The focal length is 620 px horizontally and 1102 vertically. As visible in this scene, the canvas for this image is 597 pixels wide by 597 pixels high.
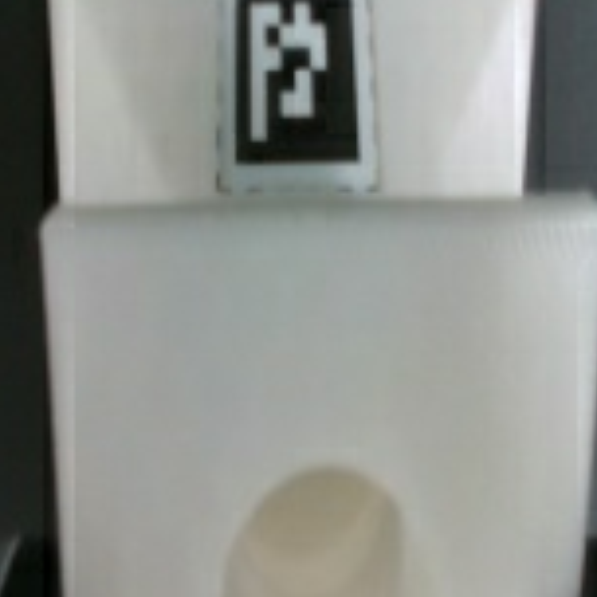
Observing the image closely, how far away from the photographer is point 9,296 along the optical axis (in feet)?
0.408

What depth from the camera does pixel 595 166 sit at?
0.427 ft

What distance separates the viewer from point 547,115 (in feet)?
0.418

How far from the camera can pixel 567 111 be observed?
12.8 cm

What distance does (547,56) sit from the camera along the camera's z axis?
125 millimetres

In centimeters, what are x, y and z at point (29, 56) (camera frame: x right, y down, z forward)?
(-5.2, -2.6, 11.6)

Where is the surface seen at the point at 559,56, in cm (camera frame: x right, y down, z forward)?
(5.2, -2.7, 12.5)

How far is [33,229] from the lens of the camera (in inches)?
4.82

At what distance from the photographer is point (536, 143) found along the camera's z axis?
0.128 meters

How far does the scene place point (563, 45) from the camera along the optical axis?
0.125 metres

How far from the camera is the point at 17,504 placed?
5.22 inches
